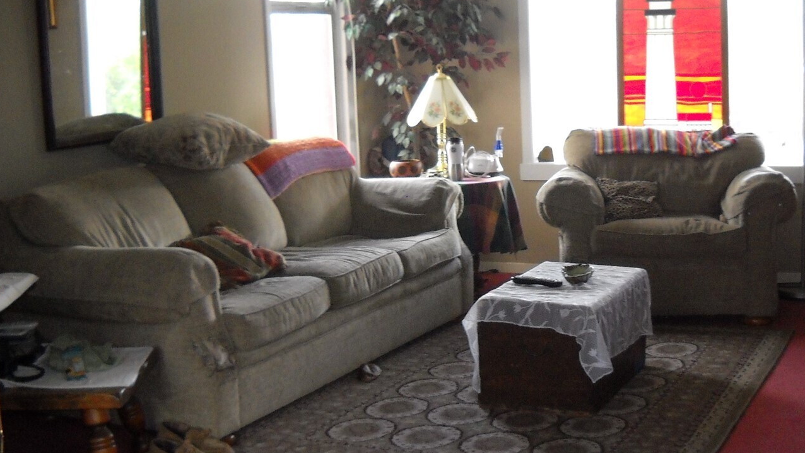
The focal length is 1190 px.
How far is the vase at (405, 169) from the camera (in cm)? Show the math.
Edge pixels: (388, 169), (423, 168)
True span ≈ 17.2 cm
Span in pixels = √((423 − 388)² + (169 − 168)²) = 35 px
Distance = focal length × true span / span in pixels = 1190 × 17.2 / 35 = 584.8 cm
